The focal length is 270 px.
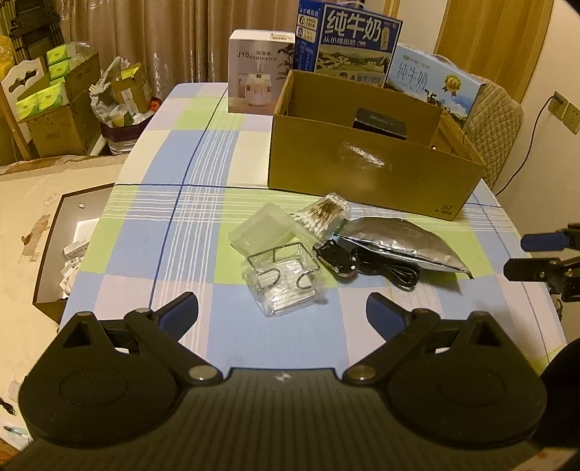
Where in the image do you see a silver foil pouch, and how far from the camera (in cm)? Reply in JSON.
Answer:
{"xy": [402, 243], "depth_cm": 30.9}

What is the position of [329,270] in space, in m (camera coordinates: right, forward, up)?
(0.059, 0.332, -0.051)

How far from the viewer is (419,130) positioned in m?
0.505

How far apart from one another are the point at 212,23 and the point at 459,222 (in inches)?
57.19

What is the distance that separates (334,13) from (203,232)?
1.528 ft

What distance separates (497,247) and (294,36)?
582 mm

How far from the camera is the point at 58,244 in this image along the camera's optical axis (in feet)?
1.694

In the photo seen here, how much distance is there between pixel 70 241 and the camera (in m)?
0.576

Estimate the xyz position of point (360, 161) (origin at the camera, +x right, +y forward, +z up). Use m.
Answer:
(0.108, 0.357, 0.094)

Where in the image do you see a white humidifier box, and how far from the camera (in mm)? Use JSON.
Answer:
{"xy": [259, 73], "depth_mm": 495}

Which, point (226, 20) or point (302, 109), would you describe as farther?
point (226, 20)

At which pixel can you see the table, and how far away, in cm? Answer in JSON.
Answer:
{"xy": [181, 162], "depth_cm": 44.0}

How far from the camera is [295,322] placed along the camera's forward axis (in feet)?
0.928

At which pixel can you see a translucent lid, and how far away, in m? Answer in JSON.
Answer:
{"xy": [262, 232], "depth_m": 0.343}

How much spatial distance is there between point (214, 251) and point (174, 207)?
103 millimetres

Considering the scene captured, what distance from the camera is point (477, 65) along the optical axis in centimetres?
60.5

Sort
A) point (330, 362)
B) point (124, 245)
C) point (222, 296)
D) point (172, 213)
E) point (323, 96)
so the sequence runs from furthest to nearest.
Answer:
point (323, 96)
point (172, 213)
point (124, 245)
point (222, 296)
point (330, 362)

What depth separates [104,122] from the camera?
2.904 ft

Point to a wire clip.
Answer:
(282, 279)

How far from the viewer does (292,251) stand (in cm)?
31.5

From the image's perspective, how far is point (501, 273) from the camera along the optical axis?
350mm

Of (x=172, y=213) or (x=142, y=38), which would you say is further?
(x=142, y=38)

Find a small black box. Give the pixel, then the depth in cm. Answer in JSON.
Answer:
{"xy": [380, 123], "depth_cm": 34.6}
